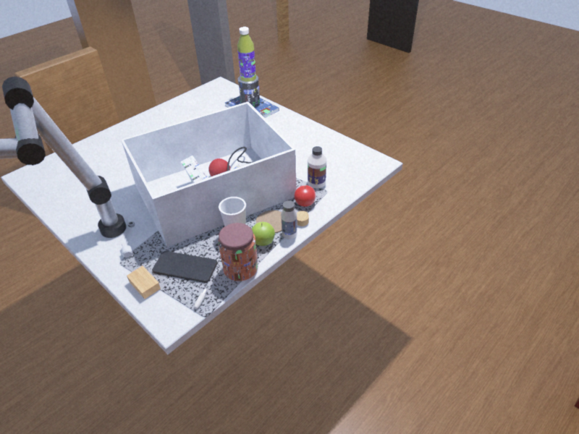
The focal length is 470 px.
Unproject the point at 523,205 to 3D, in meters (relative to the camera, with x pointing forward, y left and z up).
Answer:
(2.672, -1.333, 0.064)

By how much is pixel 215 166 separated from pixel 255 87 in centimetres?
43.6

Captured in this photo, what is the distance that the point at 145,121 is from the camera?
1.727 meters

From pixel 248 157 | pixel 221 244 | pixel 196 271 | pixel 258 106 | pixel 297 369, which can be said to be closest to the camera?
pixel 221 244

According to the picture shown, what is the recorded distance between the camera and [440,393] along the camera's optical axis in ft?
6.160

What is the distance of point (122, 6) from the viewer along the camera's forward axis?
247.6cm

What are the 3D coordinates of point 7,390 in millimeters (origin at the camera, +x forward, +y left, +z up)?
(1935, 1162, -715)

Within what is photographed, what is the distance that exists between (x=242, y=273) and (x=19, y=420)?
1.351 metres

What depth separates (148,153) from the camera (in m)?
1.397

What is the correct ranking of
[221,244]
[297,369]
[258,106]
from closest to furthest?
[221,244]
[258,106]
[297,369]

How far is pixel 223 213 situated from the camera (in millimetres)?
1195

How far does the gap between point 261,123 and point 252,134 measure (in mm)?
118

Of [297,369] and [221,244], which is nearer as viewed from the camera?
[221,244]

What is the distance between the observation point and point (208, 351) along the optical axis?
204.3 centimetres

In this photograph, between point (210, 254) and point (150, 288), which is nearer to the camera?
point (150, 288)

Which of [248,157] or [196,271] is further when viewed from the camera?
[248,157]

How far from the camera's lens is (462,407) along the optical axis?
6.012 feet

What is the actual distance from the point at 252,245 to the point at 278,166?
277 mm

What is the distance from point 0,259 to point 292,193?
1910mm

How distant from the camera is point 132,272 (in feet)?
3.810

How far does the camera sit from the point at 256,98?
1.723 meters

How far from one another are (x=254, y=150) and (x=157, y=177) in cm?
32.6

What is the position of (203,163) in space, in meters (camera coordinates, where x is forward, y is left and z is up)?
(1.517, 0.277, 0.174)
